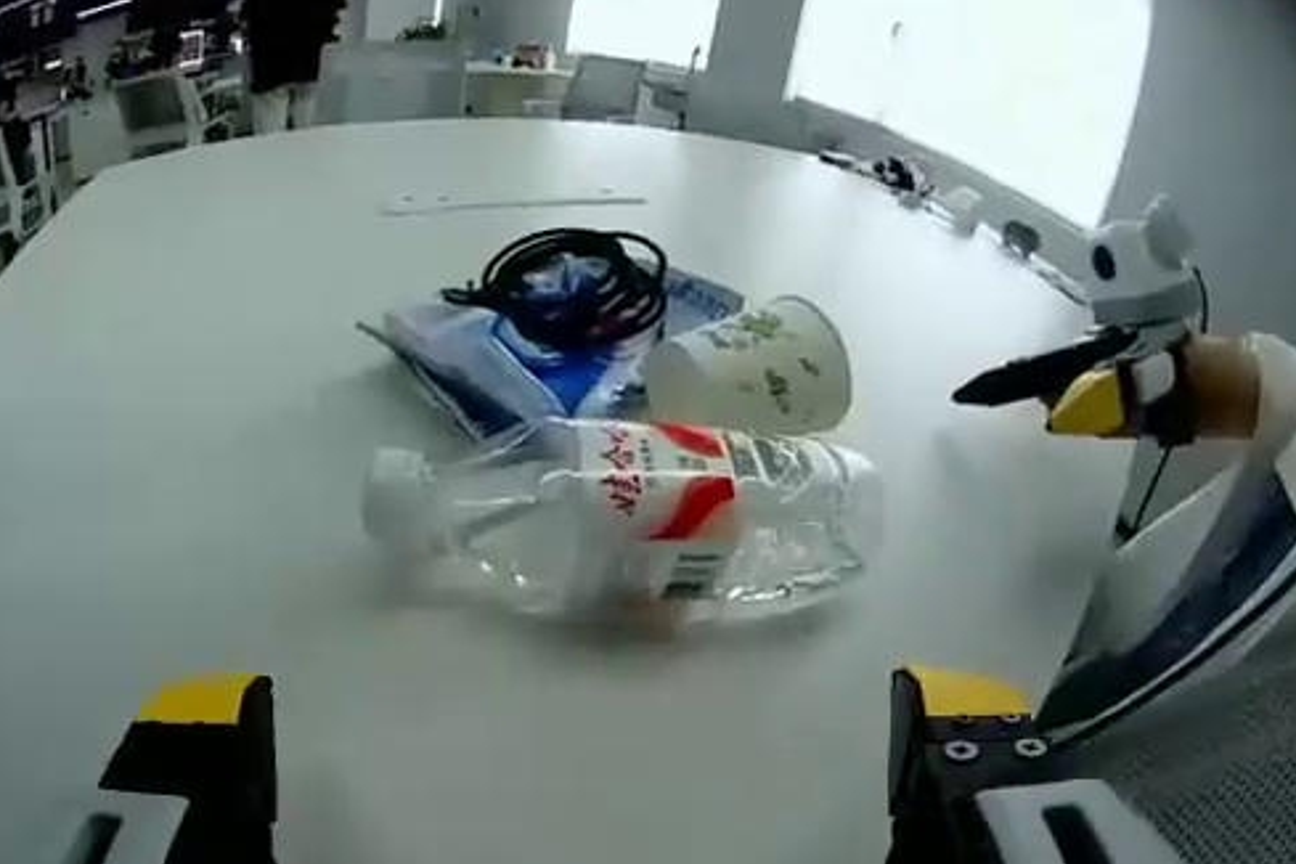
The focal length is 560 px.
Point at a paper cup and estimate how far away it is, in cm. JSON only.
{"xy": [767, 372], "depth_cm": 23.1}
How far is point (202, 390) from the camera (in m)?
0.242
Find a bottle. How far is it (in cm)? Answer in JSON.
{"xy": [602, 518], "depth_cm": 15.7}
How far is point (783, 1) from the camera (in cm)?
216.2
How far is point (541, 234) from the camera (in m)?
0.329
